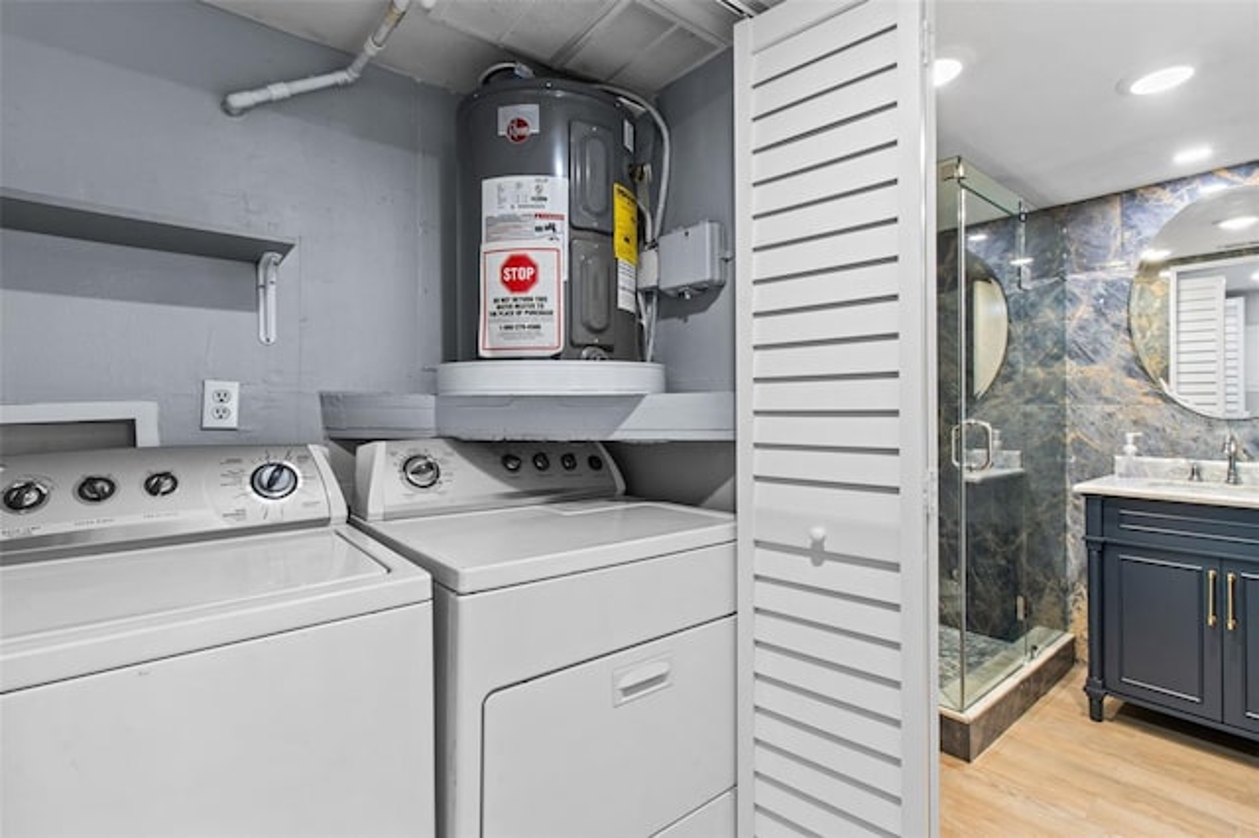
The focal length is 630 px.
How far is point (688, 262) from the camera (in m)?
1.628
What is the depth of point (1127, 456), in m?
2.859
